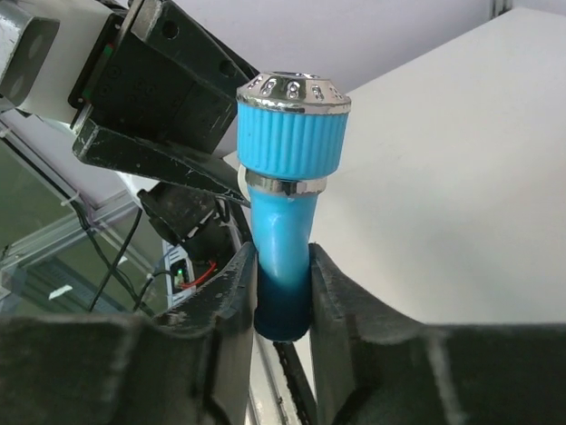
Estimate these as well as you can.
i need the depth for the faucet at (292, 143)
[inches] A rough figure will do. 4
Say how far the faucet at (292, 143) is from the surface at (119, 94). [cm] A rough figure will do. 12
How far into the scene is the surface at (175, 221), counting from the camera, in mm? 441
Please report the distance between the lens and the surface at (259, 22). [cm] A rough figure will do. 67
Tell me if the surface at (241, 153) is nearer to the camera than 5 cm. no
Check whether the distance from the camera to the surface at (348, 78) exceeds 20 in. yes
